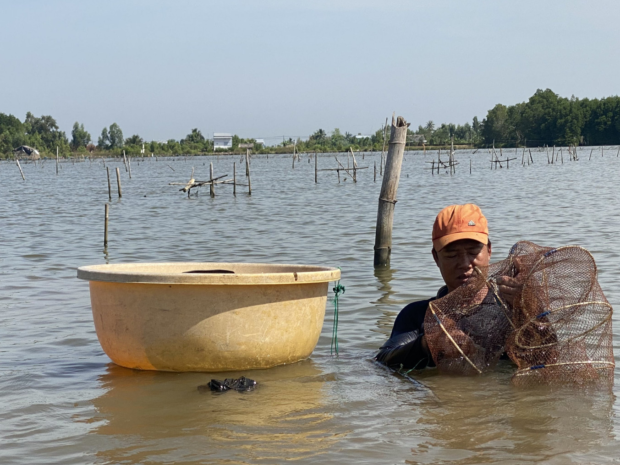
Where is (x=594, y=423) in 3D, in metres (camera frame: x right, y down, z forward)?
(1.51, 1.02, 4.43)

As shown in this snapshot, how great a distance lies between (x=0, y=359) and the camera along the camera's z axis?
20.5 feet

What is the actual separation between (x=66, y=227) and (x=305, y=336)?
15447 mm

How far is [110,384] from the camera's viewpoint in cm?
543

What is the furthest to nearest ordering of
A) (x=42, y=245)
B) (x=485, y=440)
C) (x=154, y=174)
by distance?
(x=154, y=174), (x=42, y=245), (x=485, y=440)

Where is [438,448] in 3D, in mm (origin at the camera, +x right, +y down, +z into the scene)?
(635, 1066, 4065)

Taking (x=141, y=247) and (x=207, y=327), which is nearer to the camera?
(x=207, y=327)

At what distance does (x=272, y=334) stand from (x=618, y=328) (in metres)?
3.26

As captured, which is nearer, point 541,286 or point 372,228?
point 541,286

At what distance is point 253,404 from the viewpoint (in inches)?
191

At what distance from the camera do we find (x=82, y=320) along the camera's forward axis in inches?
311

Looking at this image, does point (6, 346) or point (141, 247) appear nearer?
point (6, 346)

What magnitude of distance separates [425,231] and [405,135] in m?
6.03

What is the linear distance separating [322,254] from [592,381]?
8151 mm

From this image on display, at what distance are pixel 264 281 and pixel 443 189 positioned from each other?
31259mm

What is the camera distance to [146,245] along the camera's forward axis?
16228mm

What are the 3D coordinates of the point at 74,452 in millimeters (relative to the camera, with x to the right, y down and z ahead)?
(-1176, 1101, 4029)

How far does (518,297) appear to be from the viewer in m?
4.96

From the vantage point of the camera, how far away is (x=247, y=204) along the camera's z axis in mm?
29860

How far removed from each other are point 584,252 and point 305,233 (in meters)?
12.1

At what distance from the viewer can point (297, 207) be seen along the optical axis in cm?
2629

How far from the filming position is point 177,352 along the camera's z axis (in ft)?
17.6

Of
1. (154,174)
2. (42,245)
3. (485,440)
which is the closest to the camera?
(485,440)
